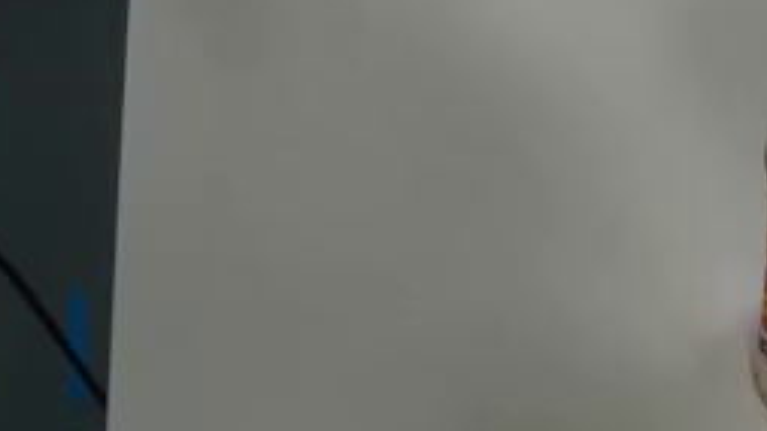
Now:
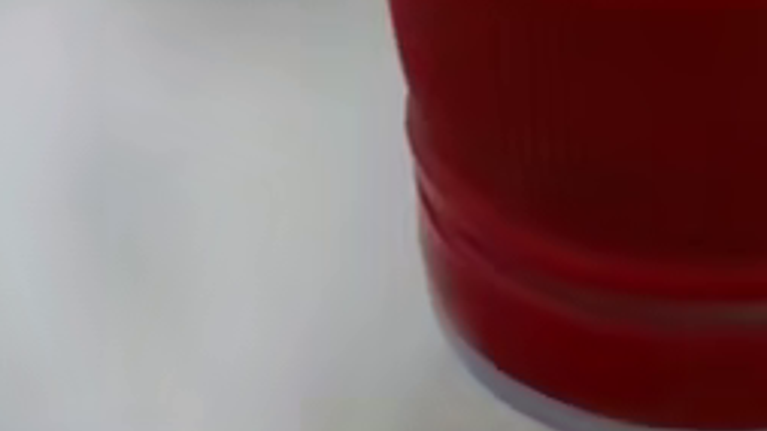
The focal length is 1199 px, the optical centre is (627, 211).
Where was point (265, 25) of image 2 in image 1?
out of view
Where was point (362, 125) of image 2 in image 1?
out of view
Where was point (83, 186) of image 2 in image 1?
out of view
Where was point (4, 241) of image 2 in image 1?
out of view
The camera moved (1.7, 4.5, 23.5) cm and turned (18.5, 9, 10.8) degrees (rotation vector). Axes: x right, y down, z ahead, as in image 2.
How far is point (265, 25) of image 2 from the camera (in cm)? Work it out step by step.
Match in image 1: out of view, so can't triangulate
Depth by eye ≈ 47.6 cm
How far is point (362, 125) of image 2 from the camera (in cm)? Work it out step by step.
Match in image 1: out of view, so can't triangulate
Depth by eye ≈ 41.6 cm
